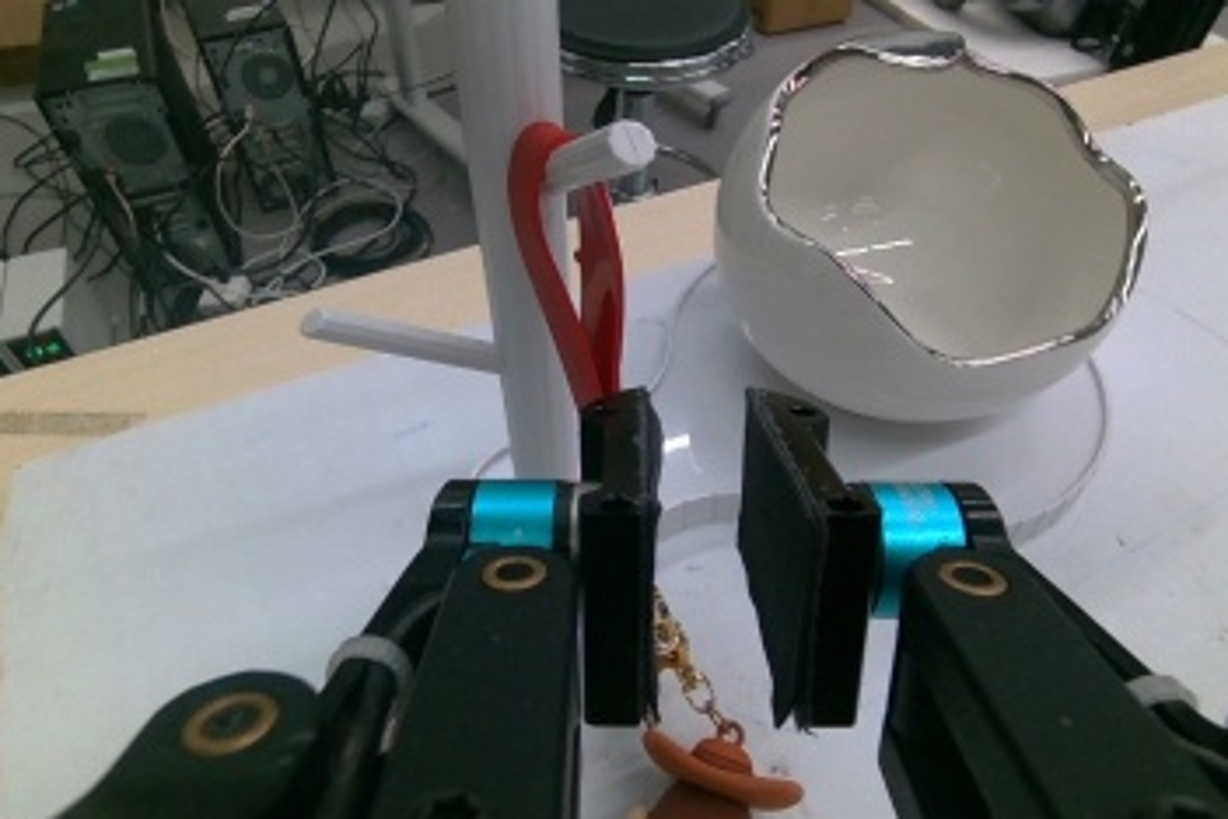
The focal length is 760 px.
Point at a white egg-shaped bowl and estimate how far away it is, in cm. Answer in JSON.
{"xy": [935, 218], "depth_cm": 29.7}
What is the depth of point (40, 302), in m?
1.15
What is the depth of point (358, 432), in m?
0.29
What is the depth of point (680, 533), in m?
0.26
